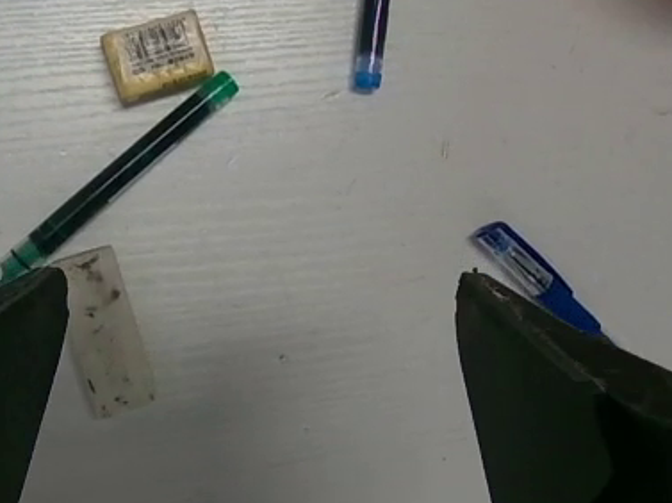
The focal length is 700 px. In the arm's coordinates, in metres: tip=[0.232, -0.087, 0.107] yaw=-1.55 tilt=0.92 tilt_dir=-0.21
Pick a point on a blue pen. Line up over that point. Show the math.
Blue pen: at (373, 27)
Spot straight below the gripper: (190, 255)
Error right in the image ≈ 0.066 m
Error up in the image ≈ 0.082 m
Image right, in the arm's axes = (cos(yaw), sin(yaw)) = (cos(-1.55), sin(-1.55)) = (0.021, -1.000)
Image up, in the arm's axes = (-sin(yaw), cos(yaw)) = (1.000, 0.021)
Move = error right · image right + error up · image up = 0.066 · (0.021, -1.000) + 0.082 · (1.000, 0.021) = (0.083, -0.064) m
New position = tip + move = (0.232, -0.087) + (0.083, -0.064) = (0.315, -0.151) m
Distance to move = √(0.083² + (-0.064)²) = 0.105 m
Already lined up (within 0.02 m)? 0.105 ≥ 0.02, so no
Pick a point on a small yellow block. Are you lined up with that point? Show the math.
Small yellow block: at (159, 57)
Spot straight below the gripper: (190, 255)
Error right in the image ≈ -0.012 m
Error up in the image ≈ 0.066 m
Image right, in the arm's axes = (cos(yaw), sin(yaw)) = (cos(-1.55), sin(-1.55)) = (0.021, -1.000)
Image up, in the arm's axes = (-sin(yaw), cos(yaw)) = (1.000, 0.021)
Move = error right · image right + error up · image up = -0.012 · (0.021, -1.000) + 0.066 · (1.000, 0.021) = (0.066, 0.013) m
New position = tip + move = (0.232, -0.087) + (0.066, 0.013) = (0.298, -0.074) m
Distance to move = √(0.066² + 0.013²) = 0.067 m
Lined up (within 0.02 m)? 0.067 ≥ 0.02, so no
